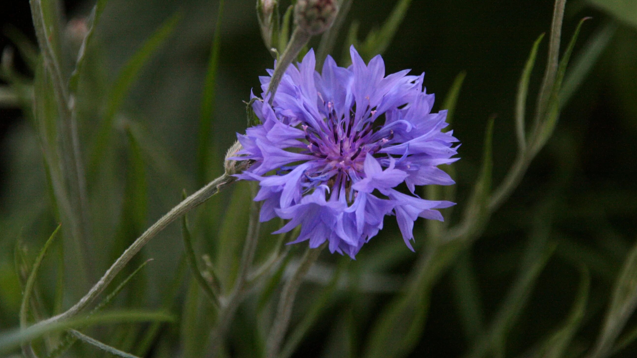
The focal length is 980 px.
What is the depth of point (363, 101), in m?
0.201
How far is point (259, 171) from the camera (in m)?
0.185
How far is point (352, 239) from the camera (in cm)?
18.3
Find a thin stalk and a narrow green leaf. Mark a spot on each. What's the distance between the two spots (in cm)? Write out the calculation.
Thin stalk: pixel (144, 240), depth ≈ 18.0 cm
Narrow green leaf: pixel (209, 97), depth ≈ 23.7 cm
Difference in the image plane ≈ 2.9 cm
Depth difference = 23.7 - 18.0 = 5.7 cm
Distance = sqrt(difference in the image plane^2 + depth difference^2) = sqrt(2.9^2 + 5.7^2) = 6.4 cm
